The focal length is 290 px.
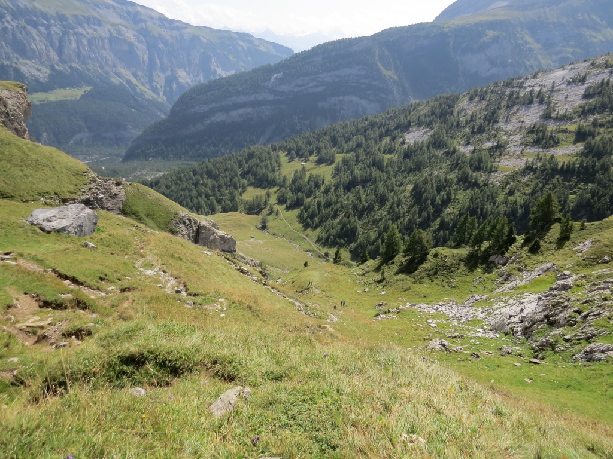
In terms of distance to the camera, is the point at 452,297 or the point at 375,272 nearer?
the point at 452,297

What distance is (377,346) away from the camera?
12.3 meters

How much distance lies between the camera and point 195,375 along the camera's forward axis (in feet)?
27.6

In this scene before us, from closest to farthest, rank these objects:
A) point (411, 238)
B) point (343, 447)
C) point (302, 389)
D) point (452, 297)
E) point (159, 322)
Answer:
point (343, 447) < point (302, 389) < point (159, 322) < point (452, 297) < point (411, 238)

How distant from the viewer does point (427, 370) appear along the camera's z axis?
9922 mm

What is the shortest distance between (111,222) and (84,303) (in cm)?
2044

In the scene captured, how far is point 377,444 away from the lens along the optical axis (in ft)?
18.1

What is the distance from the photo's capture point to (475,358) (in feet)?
87.9

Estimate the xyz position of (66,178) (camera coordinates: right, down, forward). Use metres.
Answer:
(-32.98, -7.02, 39.41)

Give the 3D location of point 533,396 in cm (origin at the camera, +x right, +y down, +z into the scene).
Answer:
(1424, 1049, 1800)

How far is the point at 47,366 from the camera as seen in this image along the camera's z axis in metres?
7.16

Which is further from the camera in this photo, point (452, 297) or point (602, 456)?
point (452, 297)

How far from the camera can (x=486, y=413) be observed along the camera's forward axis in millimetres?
7633

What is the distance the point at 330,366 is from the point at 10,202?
37.7 metres

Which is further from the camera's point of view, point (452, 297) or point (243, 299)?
point (452, 297)

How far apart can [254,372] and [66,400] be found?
4.56 metres

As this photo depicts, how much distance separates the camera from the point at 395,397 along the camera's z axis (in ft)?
24.5

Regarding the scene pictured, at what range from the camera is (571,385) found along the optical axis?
20.0 metres

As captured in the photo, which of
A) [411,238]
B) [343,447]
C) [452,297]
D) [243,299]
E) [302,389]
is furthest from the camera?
[411,238]

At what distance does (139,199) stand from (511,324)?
55486 millimetres

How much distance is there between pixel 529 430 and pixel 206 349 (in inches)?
359

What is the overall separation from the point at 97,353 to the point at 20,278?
469 inches

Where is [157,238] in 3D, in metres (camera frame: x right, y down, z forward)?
(-17.11, 1.07, 33.03)
